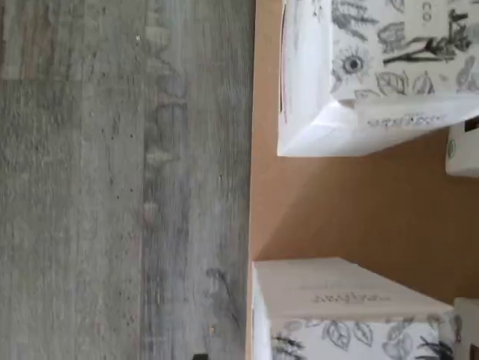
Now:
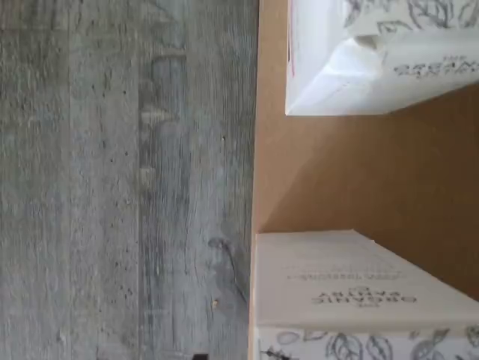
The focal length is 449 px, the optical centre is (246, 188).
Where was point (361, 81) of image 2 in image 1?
[343, 130]
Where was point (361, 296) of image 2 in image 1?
[347, 297]
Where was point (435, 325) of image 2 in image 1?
[404, 314]
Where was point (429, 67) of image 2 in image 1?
[394, 121]
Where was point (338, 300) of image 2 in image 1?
[330, 300]
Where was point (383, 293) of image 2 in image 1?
[364, 295]
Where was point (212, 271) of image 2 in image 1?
[209, 299]
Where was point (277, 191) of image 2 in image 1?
[270, 223]
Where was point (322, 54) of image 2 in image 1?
[313, 109]
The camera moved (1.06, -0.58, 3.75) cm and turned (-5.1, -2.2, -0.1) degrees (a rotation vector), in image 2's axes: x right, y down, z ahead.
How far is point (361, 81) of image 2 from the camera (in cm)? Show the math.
Same point in image 1: (343, 130)
Lens distortion: small
Corrected for the turn = (343, 130) rotated by (5.1, 2.2, 0.1) degrees = (363, 88)
Disparity in y = 88 − 81 = 7 px, too small to triangulate
Estimated depth ≈ 15.6 cm
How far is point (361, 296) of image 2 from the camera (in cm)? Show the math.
Same point in image 1: (347, 297)
Lens distortion: small
Corrected for the turn = (347, 297) rotated by (5.1, 2.2, 0.1) degrees = (363, 256)
Disparity in y = 256 − 296 = -40 px
Pixels from centre = 256 − 188 = 68 px
Depth = (focal length × move down − pixels from centre × move ahead) / disparity = (449 × (-0.58) − 68 × 3.75) / (-40) = (-260.42 − 255) / (-40) = -515.42 / (-40) = 12.9 cm
